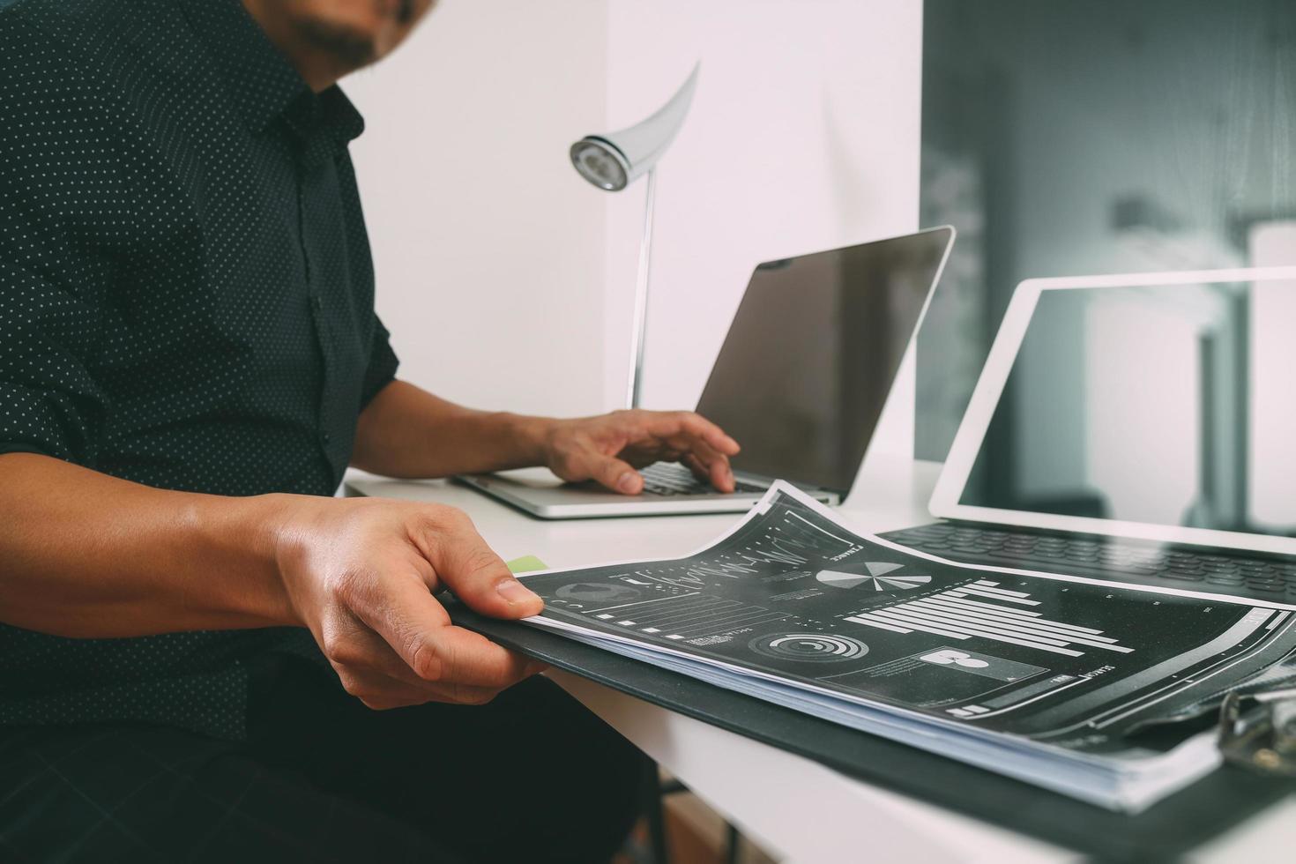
Where along the depth axis is the desk lamp at (618,175), counting from the camera? Tell me briefly.

Looks like 36.6 in.

How much is the distance from the laptop computer at (783,383) to the desk lamp at (618,175)? Answer in a sentence.

I get 9.6 in.

The length of the laptop computer at (783,383) is what? Tell me briefly.

Estimated 13.6 in.

What depth does the camera see the laptop computer at (783,383) at? Tell me briefly.

Approximately 32.4 in.

